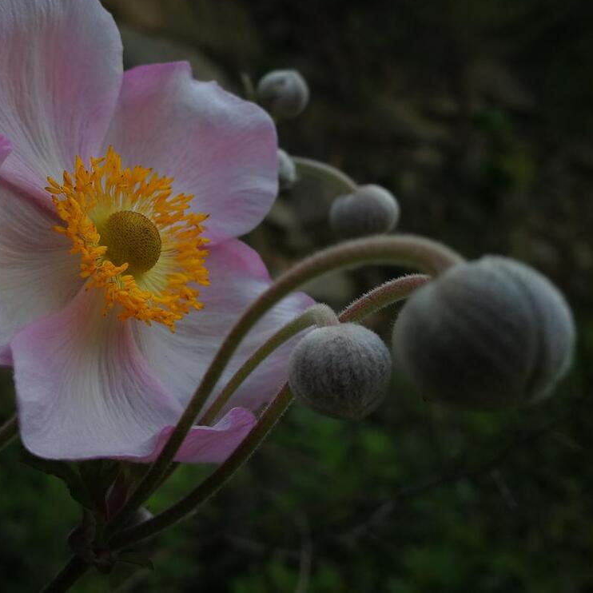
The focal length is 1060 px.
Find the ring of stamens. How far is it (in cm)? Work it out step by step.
Pixel: (133, 238)
Endpoints: (76, 160), (189, 311)
Size in pixels = sqrt((189 - 76)^2 + (311 - 160)^2) = 189 px
Actual size: about 2.4 cm
Distance = focal length * actual size / size in pixels = 1060 * 2.4 / 189 = 13.5 cm
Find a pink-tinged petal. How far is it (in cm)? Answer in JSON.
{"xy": [6, 243], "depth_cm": 12.0}
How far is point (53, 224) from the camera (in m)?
0.126
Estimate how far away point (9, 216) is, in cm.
12.1
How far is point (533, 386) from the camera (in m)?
0.088
